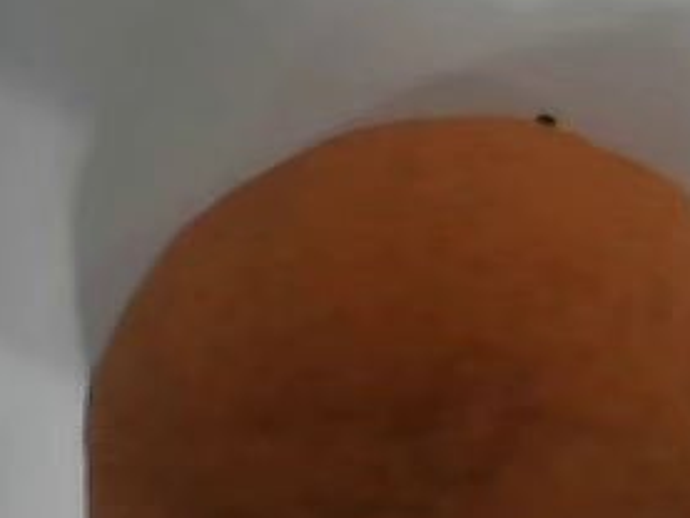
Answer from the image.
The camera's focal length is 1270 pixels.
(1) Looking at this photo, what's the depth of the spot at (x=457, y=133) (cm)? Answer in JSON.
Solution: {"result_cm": 13.2}
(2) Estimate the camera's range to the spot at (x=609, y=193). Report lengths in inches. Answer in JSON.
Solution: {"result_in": 5.0}
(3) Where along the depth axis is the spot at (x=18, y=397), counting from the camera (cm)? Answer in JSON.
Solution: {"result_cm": 16.6}
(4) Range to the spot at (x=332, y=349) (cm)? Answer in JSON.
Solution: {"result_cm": 11.7}
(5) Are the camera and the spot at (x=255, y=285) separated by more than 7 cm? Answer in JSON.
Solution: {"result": true}
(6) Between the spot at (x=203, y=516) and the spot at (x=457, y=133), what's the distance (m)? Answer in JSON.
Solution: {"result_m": 0.047}
